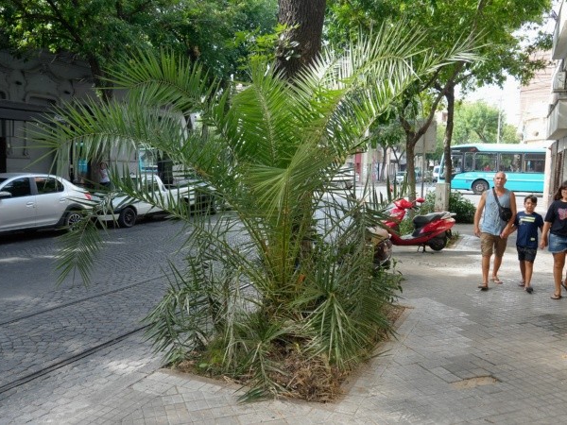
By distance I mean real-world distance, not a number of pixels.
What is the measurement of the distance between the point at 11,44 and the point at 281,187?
642 inches

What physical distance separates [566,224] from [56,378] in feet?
21.5

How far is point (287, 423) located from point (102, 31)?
12638mm

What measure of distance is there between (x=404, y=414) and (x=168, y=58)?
3506mm

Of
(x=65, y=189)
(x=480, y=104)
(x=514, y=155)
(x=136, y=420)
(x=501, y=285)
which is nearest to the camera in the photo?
(x=136, y=420)

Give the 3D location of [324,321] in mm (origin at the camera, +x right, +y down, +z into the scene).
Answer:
(340, 902, 4662)

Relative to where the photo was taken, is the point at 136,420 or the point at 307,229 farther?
the point at 307,229

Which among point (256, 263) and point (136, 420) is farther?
point (256, 263)

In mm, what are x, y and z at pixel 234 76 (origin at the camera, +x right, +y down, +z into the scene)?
(-1819, -5104, 21069)

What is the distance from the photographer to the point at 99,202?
4707 millimetres

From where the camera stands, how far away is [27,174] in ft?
42.2

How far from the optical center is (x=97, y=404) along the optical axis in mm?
4309

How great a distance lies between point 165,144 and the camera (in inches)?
188

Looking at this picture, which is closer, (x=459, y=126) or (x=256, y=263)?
(x=256, y=263)

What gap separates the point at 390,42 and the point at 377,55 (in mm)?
158

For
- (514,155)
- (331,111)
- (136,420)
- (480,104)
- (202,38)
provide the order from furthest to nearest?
1. (480,104)
2. (514,155)
3. (202,38)
4. (331,111)
5. (136,420)

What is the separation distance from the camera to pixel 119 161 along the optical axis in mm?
4809

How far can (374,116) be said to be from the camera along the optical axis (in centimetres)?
491

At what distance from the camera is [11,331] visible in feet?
20.2

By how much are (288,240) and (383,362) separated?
1431 millimetres

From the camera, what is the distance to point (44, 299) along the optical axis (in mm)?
7488

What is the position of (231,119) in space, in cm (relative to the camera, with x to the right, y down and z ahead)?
(-46, -82, 495)

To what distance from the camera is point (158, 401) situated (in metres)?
4.30
